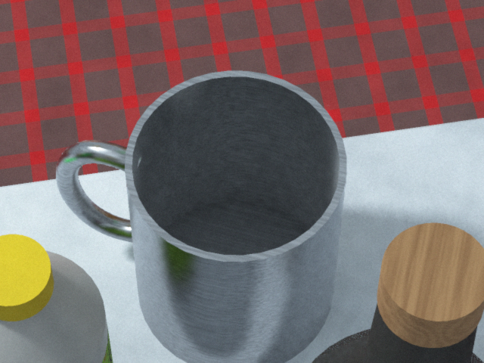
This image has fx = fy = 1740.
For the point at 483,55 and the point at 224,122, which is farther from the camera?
the point at 483,55
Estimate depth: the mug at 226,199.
82cm
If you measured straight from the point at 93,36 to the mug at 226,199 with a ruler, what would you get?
112cm
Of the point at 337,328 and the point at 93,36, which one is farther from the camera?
the point at 93,36
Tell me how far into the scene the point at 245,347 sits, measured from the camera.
76cm
